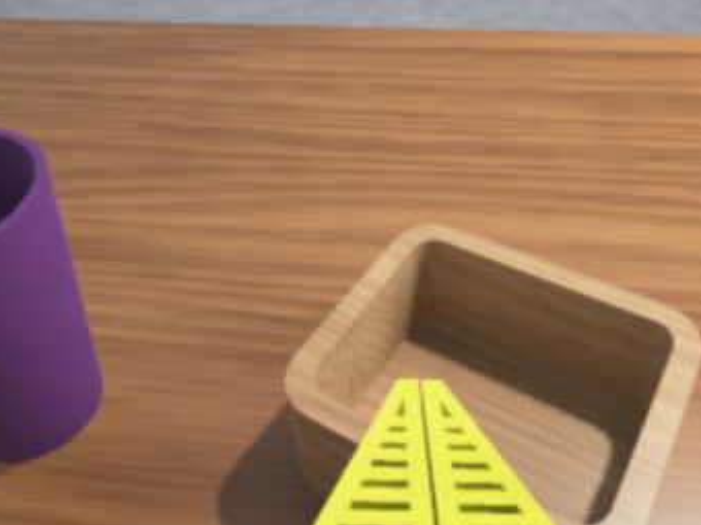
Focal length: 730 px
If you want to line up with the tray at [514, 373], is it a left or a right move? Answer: Right for the tray.
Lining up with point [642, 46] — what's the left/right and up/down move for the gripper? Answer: Shift 14.8 cm right and 6.1 cm up.
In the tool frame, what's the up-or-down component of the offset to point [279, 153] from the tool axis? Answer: Point [279, 153] is 1.3 cm up.
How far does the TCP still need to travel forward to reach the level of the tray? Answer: 8.6 cm from the fingertips.
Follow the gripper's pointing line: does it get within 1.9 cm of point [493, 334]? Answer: No.
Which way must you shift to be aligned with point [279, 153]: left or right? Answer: Point [279, 153]? left.
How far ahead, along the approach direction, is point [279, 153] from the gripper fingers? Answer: Estimated 21.7 cm.
